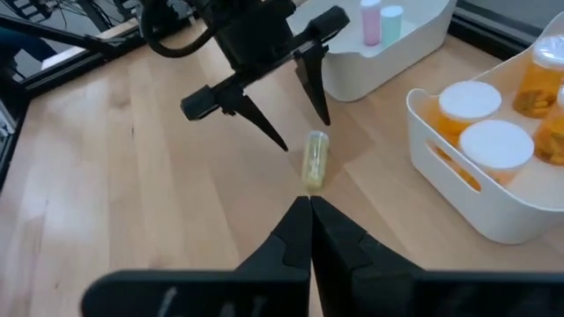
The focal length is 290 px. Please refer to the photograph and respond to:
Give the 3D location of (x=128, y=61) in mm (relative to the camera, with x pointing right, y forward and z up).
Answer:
(-324, 602, 204)

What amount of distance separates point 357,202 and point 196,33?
500 mm

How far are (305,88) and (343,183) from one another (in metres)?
0.109

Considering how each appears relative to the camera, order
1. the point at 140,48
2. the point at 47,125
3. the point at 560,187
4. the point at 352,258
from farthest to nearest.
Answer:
the point at 140,48, the point at 47,125, the point at 560,187, the point at 352,258

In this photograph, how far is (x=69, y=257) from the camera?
1.110 ft

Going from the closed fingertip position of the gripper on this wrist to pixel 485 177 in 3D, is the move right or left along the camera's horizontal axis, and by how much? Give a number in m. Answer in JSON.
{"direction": "right", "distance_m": 0.127}

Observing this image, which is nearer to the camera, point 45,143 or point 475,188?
point 475,188

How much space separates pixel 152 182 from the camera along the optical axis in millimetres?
375

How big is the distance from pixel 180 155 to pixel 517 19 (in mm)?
467

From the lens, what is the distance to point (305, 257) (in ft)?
0.202

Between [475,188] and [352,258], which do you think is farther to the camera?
[475,188]

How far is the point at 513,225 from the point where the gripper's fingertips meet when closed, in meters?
0.183

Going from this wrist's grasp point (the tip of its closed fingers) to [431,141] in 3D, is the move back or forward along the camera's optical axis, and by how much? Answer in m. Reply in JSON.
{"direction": "forward", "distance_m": 0.128}

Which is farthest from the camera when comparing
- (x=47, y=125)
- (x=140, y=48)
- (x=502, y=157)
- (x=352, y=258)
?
(x=140, y=48)

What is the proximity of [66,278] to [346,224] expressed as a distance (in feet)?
1.234

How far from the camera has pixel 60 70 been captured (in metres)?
0.625

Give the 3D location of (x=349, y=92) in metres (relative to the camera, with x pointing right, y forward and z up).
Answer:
(0.087, 0.359, 0.082)

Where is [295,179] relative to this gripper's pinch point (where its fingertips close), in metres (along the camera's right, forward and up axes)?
(0.006, 0.213, -0.006)

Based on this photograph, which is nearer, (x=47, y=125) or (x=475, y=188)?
(x=475, y=188)

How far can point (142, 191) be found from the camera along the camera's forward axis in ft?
1.217

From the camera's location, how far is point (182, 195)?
0.349 meters

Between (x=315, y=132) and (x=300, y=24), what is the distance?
6.89 inches

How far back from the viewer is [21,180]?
451 mm

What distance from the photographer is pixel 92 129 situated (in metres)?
0.484

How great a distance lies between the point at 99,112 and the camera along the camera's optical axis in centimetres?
51.2

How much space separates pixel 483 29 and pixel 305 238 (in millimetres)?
429

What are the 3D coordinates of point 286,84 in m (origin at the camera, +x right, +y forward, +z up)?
(0.009, 0.421, 0.107)
